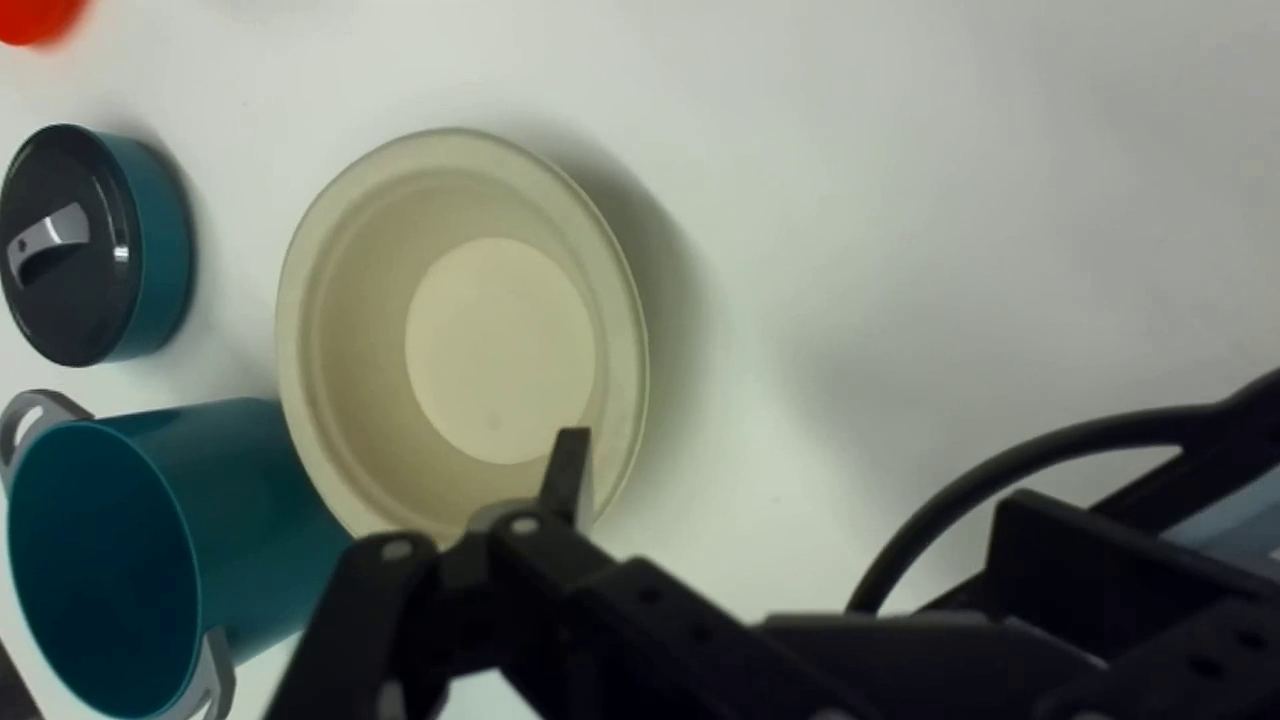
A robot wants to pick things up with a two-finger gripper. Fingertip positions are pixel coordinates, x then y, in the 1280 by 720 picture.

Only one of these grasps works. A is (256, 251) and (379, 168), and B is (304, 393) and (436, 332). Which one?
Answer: B

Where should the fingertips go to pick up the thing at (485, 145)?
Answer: [[455, 119], [471, 266]]

